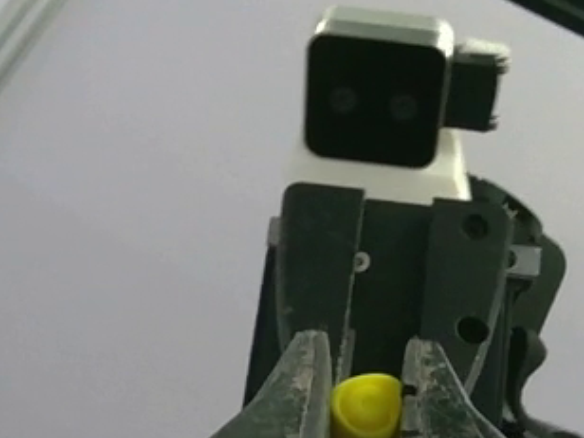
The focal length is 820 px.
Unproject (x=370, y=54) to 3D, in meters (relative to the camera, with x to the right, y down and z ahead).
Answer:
(0.023, -0.047, 0.235)

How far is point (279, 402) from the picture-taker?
0.359 feet

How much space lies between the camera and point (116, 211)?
0.83 meters

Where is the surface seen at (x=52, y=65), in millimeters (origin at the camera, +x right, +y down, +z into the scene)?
(-241, -155, 871)

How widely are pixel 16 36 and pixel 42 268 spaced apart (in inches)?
9.28

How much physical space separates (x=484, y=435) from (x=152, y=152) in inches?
30.13

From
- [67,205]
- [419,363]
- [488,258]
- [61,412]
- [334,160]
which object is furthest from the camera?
[67,205]

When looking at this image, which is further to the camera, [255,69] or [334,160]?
[255,69]

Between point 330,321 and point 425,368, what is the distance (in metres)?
0.07

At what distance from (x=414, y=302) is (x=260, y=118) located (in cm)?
64.6

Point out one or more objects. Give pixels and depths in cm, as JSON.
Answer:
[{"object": "pen cap", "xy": [366, 435], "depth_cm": 11.5}]

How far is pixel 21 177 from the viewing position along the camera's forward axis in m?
0.84

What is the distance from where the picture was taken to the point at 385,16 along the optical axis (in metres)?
0.24

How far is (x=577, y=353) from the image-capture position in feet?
2.43

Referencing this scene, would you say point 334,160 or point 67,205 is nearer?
point 334,160

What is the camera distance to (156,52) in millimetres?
864

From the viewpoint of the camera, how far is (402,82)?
0.24 meters

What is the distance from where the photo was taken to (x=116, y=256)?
81.5 centimetres
